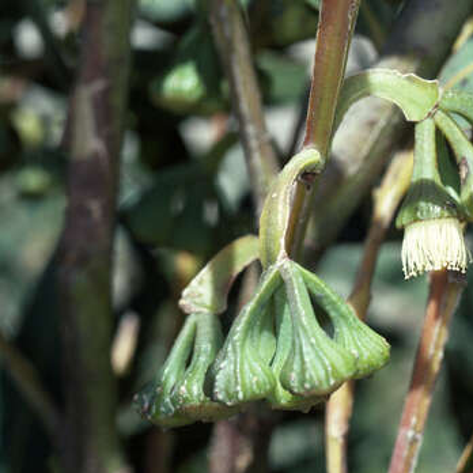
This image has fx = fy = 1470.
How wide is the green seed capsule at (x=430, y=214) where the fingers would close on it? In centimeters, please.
1.1 centimeters
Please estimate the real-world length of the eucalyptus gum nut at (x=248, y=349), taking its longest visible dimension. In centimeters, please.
2.4 centimeters
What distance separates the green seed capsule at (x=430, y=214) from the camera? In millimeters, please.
257 millimeters
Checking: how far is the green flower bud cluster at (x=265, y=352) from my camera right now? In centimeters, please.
25.2 centimeters
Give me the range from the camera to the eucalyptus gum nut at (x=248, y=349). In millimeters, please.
248 millimeters
